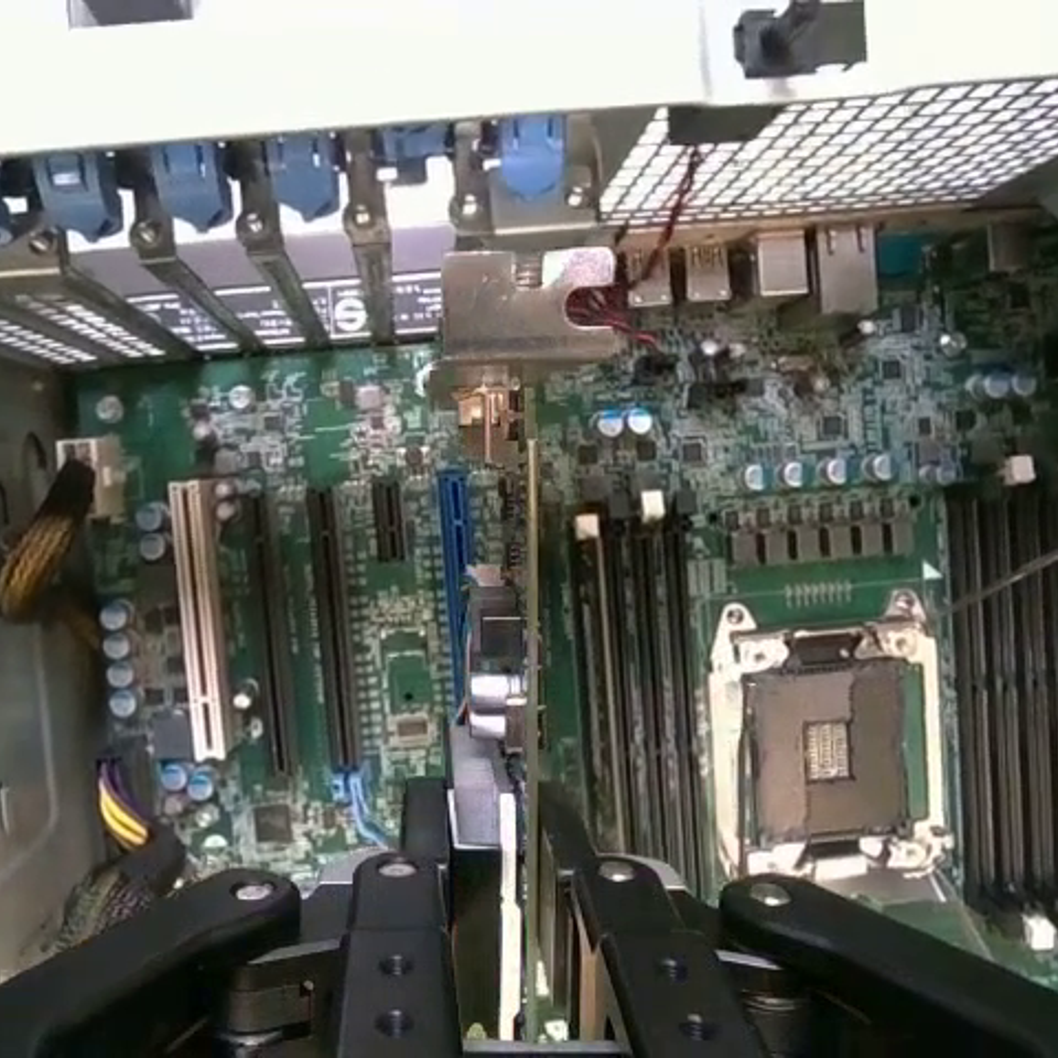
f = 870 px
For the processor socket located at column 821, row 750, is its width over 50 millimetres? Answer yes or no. Yes.
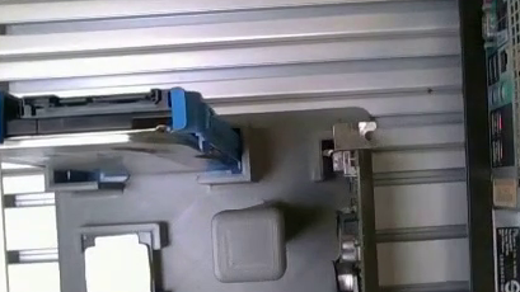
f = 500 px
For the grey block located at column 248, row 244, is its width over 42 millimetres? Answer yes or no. No.
